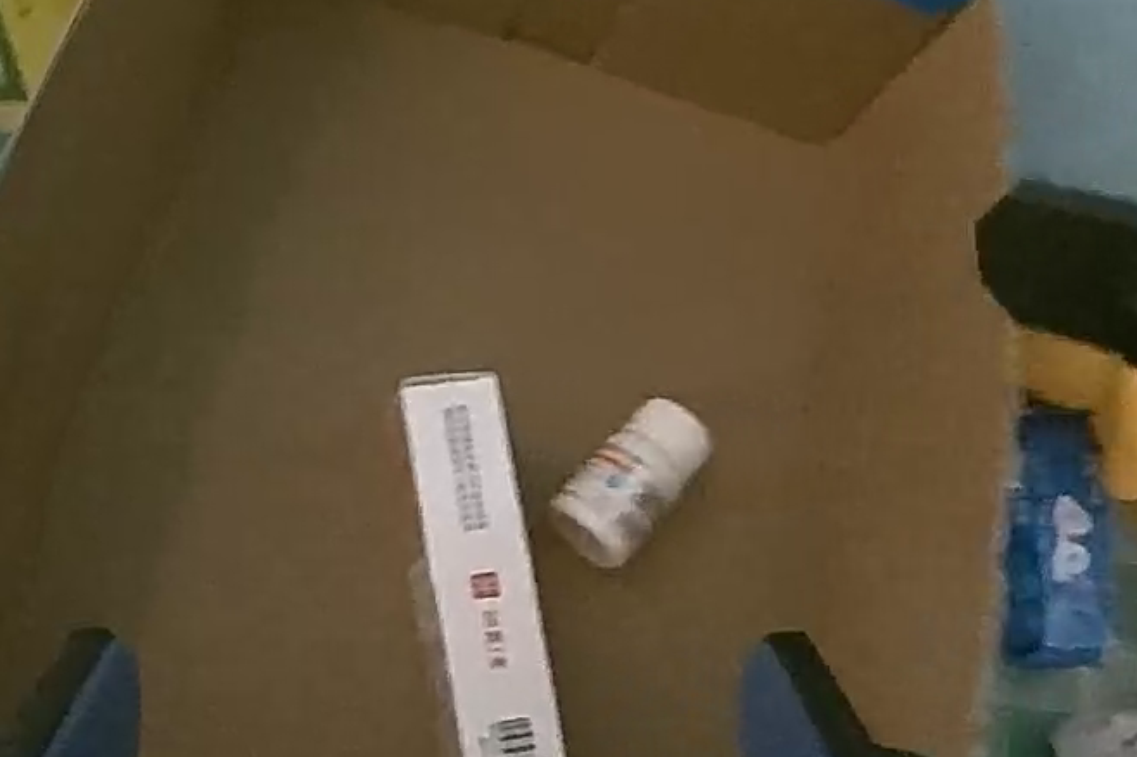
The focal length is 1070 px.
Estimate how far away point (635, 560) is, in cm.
29.9
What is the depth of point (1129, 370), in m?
0.267
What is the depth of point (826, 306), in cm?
32.2
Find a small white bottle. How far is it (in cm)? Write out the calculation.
Pixel: (645, 467)
Endpoints: (572, 547), (696, 416)
Span in the image = sqrt((696 - 572)^2 + (547 - 416)^2) = 180 px
Real span: about 5.0 cm
Depth = focal length * real span / span in the image = 1070 * 5.0 / 180 = 29.7 cm
